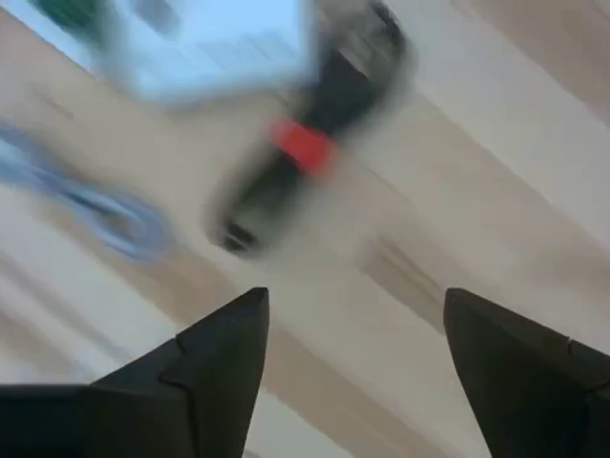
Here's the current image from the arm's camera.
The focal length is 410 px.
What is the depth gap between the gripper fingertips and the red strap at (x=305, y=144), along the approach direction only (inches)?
3.7 in
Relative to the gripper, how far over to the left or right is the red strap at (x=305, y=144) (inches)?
left: 0.7 in
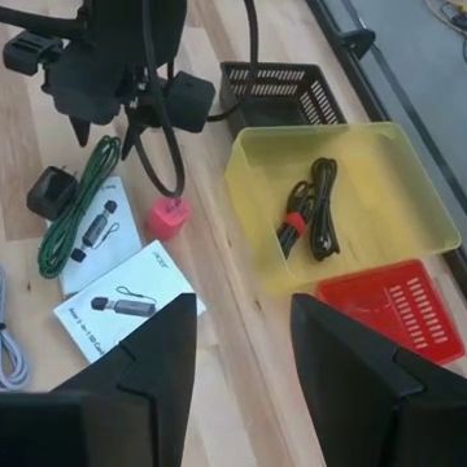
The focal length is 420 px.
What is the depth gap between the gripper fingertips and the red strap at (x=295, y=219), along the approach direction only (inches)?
14.3 in
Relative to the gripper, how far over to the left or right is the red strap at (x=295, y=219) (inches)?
right: 3.6 in
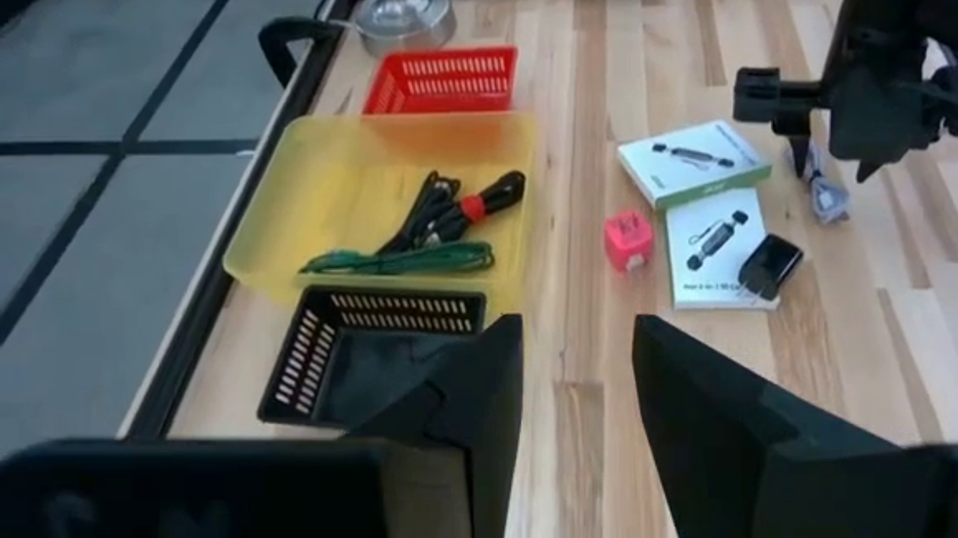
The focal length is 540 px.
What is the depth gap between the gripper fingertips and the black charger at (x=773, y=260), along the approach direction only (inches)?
11.2 in
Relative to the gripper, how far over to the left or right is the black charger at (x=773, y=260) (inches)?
right: 6.8 in
